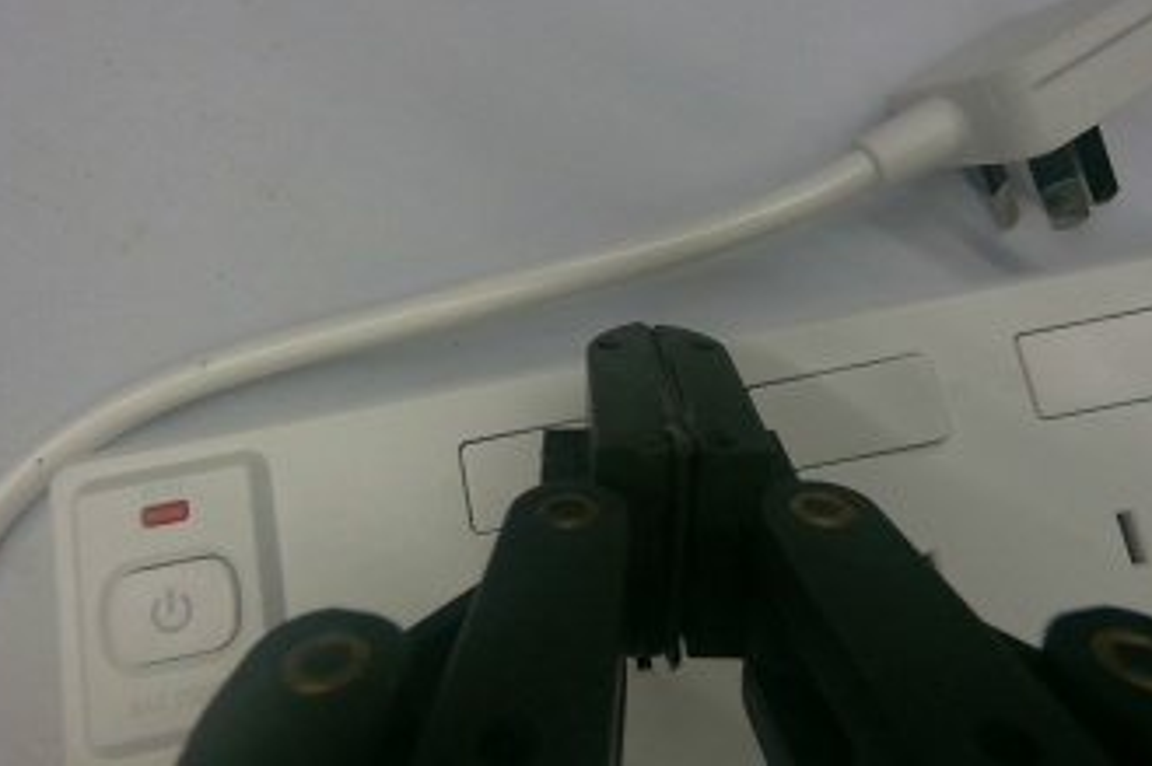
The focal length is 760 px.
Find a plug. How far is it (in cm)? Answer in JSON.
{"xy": [1073, 57], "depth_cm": 11.4}
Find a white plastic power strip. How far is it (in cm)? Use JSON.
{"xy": [1073, 421], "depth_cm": 11.4}
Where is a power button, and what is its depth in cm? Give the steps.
Pixel: (173, 599)
Edges: (105, 625), (236, 599)
Apparent size = √((236 - 105)² + (625 - 599)²) = 134 px
Actual size ≈ 1.9 cm
Depth = focal length · actual size / apparent size = 760 · 1.9 / 134 = 10.8 cm
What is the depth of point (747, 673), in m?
0.076
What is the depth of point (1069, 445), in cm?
11.3
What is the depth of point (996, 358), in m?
0.116
